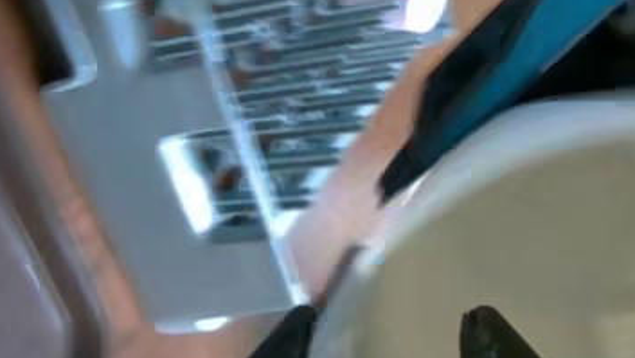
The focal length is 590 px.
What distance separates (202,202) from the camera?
1.027 feet

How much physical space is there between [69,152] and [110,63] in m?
0.061

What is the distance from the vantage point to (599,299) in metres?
0.126

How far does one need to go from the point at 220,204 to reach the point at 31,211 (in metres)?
0.086

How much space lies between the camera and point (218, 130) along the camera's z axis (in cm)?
28.0

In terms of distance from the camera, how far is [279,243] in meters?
0.308

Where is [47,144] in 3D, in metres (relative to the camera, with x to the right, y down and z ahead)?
(-0.132, -0.018, 0.307)

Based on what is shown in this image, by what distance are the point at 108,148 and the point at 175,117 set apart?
0.147ft

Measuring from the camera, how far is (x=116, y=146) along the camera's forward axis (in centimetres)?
30.3

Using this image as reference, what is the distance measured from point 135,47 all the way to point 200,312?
0.507 ft

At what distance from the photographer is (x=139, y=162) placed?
304 millimetres

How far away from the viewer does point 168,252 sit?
1.083 feet

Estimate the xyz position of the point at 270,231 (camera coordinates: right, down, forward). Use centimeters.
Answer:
(-2.2, 2.6, 30.4)

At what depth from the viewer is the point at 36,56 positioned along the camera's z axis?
302 millimetres

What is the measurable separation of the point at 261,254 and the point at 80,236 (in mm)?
95

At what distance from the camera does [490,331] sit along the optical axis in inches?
3.16

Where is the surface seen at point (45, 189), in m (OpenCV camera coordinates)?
(-0.131, 0.004, 0.303)

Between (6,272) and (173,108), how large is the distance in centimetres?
10.4
